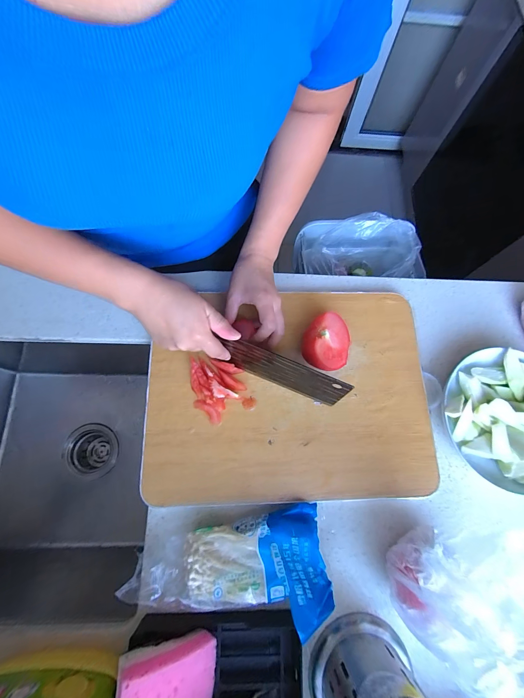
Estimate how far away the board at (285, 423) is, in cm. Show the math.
Edge pixels: (146, 399), (427, 399)
Physical span ~ 39.8 cm
Apparent span = 427 - 146 = 281 px
Focal length ~ 290 px
Distance from the camera = focal length * physical span / apparent span = 290 * 39.8 / 281 = 41.1 cm
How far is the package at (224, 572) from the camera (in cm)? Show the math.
Edge pixels: (139, 555), (334, 600)
Physical span ~ 22.2 cm
Apparent span = sqrt((334 - 139)**2 + (600 - 555)**2) = 200 px
Distance from the camera = focal length * physical span / apparent span = 290 * 22.2 / 200 = 32.2 cm
